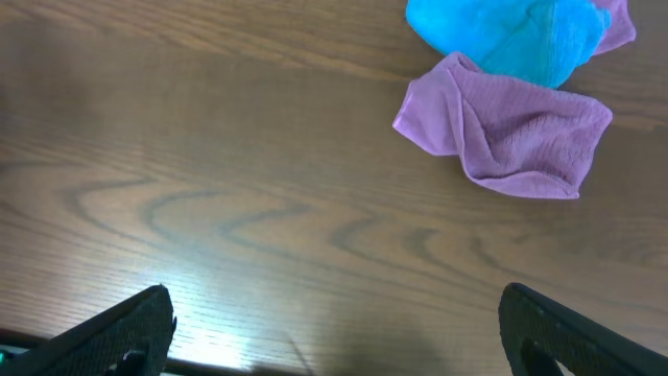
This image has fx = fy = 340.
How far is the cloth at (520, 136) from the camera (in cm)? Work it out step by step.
Real size ≈ 24.0 cm
Edge pixels: (406, 97), (590, 160)
Size in pixels = √((590 − 406)² + (160 − 97)²) = 194 px
Depth = focal length × real size ÷ size in pixels = 340 × 24.0 ÷ 194 = 42.1 cm
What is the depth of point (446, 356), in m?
0.395
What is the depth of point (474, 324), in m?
0.401
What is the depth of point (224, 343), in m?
0.389
